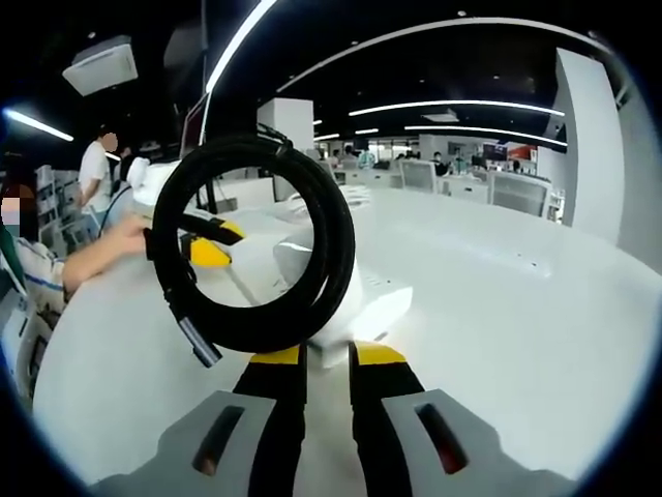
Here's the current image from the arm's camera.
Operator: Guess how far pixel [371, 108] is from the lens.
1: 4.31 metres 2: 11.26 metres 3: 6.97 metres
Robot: 1
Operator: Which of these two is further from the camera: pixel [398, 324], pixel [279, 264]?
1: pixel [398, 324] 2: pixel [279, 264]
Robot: 1
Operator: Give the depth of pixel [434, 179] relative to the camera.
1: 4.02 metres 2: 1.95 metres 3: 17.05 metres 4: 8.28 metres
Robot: 2
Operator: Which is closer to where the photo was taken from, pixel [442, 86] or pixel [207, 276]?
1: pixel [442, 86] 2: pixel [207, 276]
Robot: 2
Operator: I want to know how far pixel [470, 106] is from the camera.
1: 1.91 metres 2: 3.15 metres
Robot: 2
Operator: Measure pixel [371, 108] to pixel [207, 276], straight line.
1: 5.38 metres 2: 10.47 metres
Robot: 1
